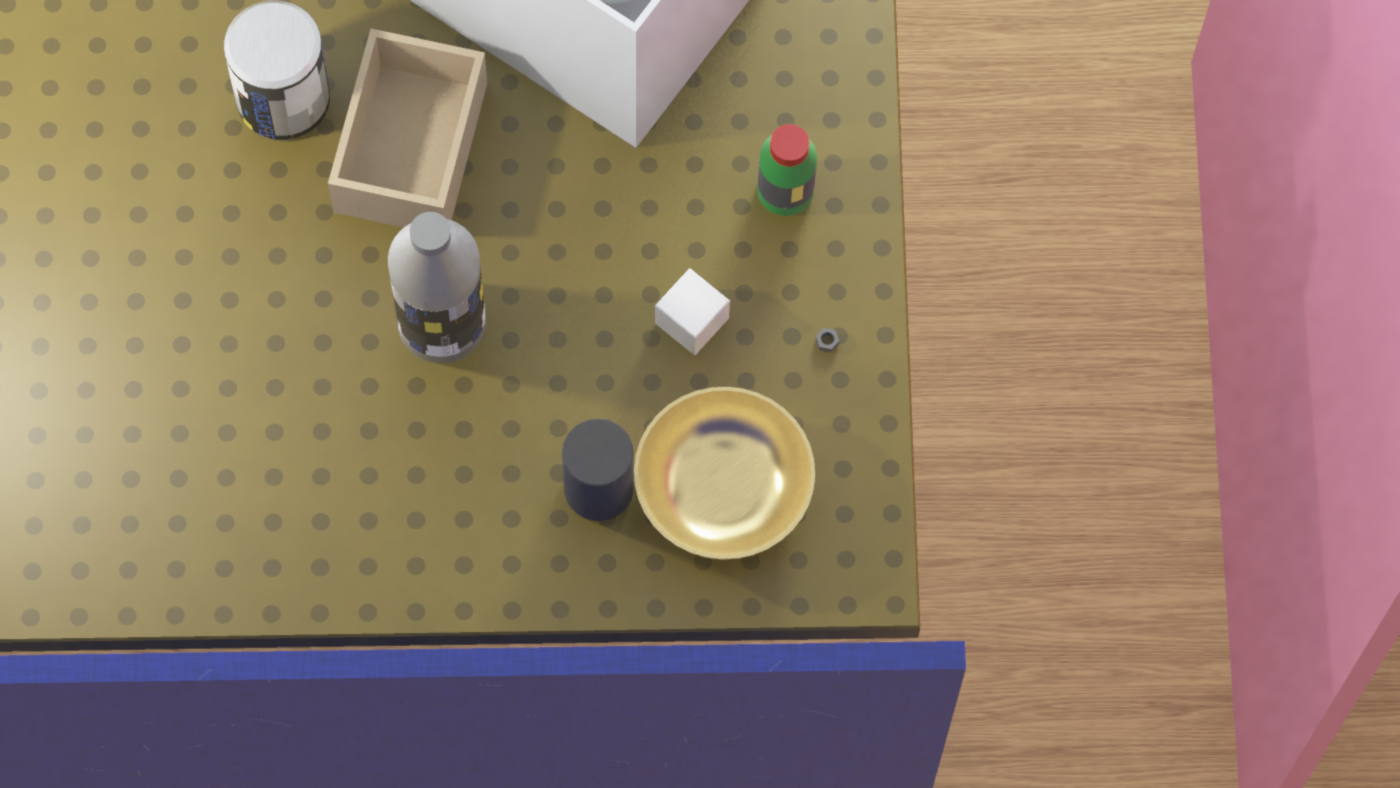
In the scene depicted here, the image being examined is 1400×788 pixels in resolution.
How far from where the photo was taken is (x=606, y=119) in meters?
3.21

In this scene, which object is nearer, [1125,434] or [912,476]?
[912,476]

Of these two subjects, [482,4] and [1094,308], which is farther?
[1094,308]

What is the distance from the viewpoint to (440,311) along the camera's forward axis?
3056 mm

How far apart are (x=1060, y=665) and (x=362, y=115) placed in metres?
0.99

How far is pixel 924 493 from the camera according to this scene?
153.00 inches

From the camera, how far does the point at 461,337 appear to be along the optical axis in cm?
312.2

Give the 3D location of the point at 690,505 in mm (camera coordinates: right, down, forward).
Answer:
(-7, 85, 3122)

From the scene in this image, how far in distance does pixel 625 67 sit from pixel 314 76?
24.6 centimetres

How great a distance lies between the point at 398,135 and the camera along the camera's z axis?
126.88 inches

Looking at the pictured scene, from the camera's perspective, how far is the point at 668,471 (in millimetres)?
3126

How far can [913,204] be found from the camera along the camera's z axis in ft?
13.07

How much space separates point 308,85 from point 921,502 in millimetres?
961

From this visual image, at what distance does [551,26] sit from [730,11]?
0.603ft

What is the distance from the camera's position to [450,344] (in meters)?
3.13

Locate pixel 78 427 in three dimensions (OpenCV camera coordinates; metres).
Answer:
(-0.479, 0.026, 3.141)

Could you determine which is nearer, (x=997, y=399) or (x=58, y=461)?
(x=58, y=461)

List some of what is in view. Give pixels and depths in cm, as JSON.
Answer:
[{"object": "bowl", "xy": [724, 472], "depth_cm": 313.2}, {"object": "cube", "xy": [692, 311], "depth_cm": 313.6}]
